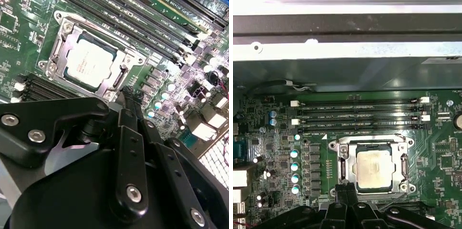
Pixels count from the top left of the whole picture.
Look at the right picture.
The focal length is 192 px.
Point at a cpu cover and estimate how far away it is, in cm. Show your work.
Position in the image: (347, 163)
Edges: (337, 167), (406, 163)
Apparent span = sqrt((406 - 337)^2 + (167 - 163)^2) = 69 px
Physical span: about 8.1 cm
Distance from the camera = focal length * physical span / apparent span = 192 * 8.1 / 69 = 22.5 cm
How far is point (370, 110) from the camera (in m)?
0.228
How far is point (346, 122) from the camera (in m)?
0.227
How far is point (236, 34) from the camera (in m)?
0.078
